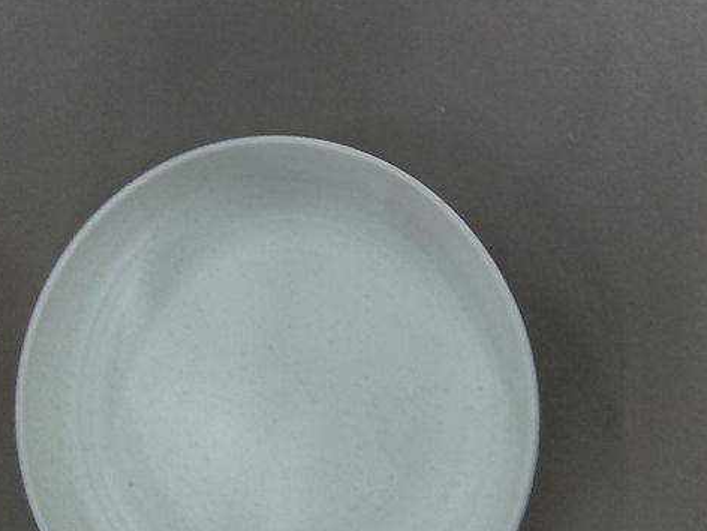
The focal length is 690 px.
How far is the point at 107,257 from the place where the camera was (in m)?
0.282

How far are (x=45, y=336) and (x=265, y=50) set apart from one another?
149 mm

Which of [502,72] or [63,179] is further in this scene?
[63,179]

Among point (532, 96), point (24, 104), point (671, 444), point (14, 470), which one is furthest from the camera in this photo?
point (24, 104)

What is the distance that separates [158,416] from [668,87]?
24.2 centimetres

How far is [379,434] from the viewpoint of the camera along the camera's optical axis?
0.268m

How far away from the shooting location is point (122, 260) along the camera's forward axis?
28.5 centimetres

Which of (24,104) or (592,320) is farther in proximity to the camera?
(24,104)

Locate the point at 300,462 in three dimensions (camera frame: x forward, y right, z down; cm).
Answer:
(27.3, -2.1, 7.8)

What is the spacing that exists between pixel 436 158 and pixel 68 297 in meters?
0.157

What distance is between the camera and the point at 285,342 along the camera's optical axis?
0.919 ft

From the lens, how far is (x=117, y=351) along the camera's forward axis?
28.8 cm

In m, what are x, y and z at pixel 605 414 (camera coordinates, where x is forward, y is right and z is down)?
(0.255, 0.095, 0.056)

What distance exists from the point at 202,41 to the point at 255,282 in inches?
4.40

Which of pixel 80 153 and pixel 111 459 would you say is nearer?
pixel 111 459

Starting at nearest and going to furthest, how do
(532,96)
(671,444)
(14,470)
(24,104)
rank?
(671,444) → (532,96) → (14,470) → (24,104)

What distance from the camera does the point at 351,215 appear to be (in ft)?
0.904

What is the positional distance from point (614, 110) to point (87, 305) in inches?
8.81

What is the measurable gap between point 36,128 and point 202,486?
177 millimetres

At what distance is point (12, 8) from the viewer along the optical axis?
33.3 centimetres

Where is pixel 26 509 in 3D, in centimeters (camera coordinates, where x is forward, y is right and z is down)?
(29.8, -13.8, 10.3)

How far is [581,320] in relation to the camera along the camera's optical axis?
0.262 meters

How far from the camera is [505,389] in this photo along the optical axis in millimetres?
248
